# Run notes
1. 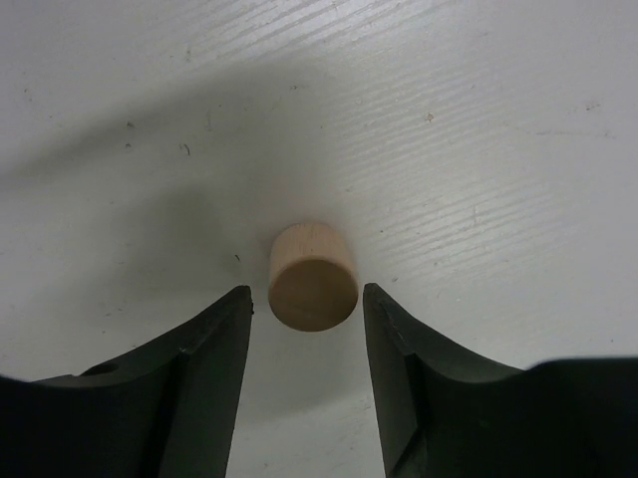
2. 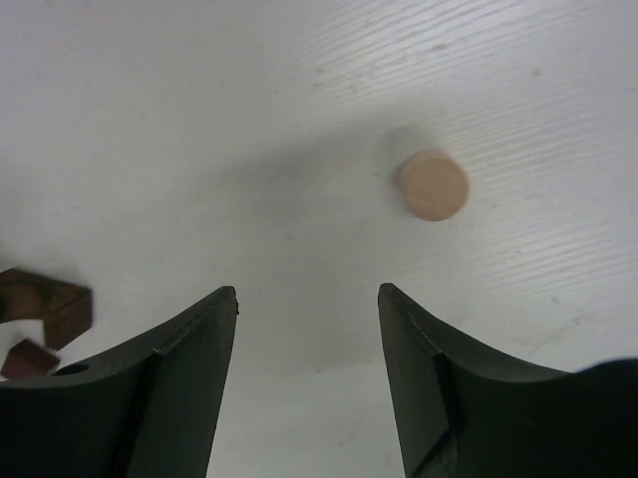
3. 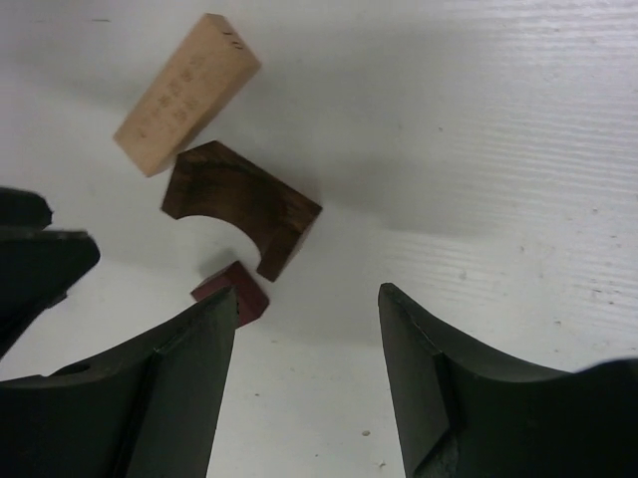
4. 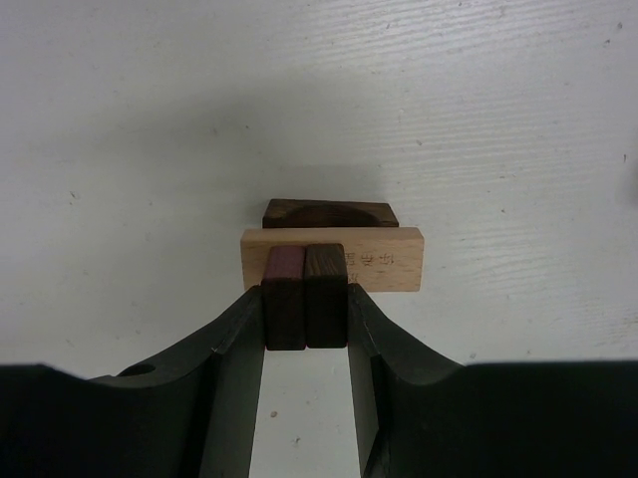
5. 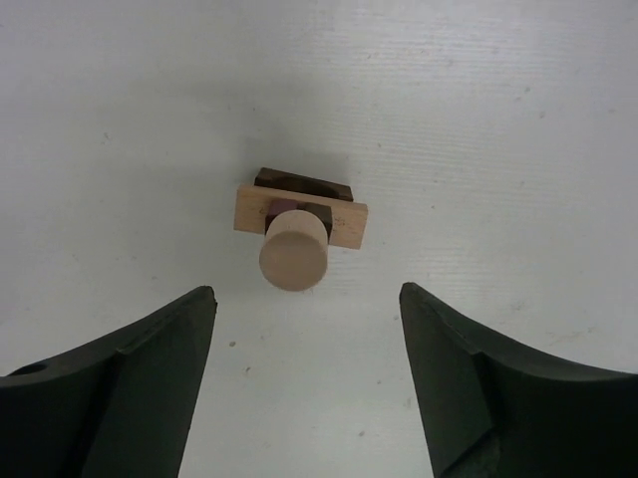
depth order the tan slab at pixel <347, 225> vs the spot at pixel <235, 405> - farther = the spot at pixel <235, 405>
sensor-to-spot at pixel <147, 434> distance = 9 centimeters
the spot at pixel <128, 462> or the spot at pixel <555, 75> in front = the spot at pixel <128, 462>
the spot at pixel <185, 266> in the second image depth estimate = 24 centimeters
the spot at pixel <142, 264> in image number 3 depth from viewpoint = 23 centimeters
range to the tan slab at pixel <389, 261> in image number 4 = 16 centimeters
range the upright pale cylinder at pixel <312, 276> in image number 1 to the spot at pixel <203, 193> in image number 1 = 5 centimeters
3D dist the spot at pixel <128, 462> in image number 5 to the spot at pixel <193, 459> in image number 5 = 33 centimeters
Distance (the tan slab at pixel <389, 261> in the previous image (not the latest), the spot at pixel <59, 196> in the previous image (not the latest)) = 17 centimeters
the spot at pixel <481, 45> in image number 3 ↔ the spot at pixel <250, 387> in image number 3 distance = 22 centimeters
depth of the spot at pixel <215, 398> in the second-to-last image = 8 centimeters
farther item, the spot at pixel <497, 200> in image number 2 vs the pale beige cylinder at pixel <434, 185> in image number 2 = the spot at pixel <497, 200> in image number 2
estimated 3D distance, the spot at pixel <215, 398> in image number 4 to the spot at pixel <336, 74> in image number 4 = 15 centimeters
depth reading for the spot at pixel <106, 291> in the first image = 15 centimeters
